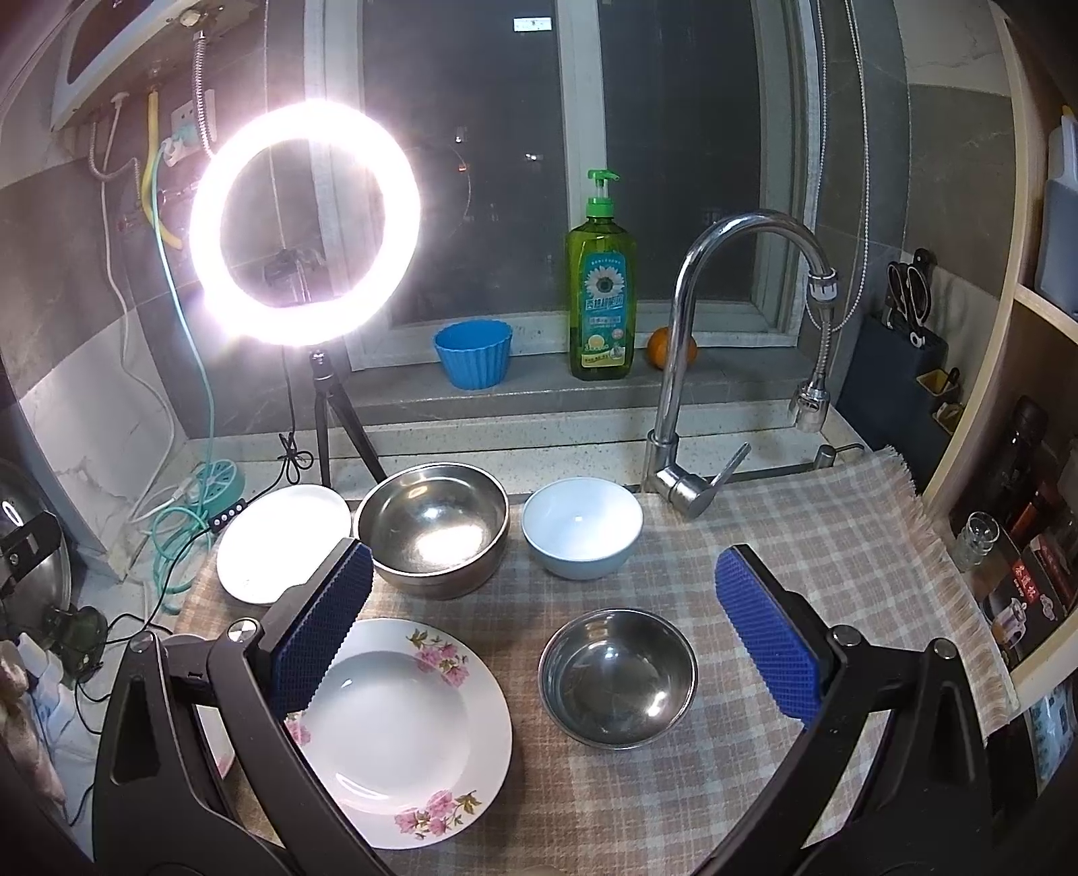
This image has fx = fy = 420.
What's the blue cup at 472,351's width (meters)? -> About 0.10 m, judging by the image.
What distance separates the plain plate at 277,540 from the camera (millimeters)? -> 413 mm, roughly.
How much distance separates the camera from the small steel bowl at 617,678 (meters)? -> About 0.27 m from the camera.
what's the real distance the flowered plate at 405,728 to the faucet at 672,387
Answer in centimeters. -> Just about 39 cm.
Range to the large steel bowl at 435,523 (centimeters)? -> Roughly 40 cm.
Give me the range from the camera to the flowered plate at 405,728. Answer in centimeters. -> 25 cm, roughly.
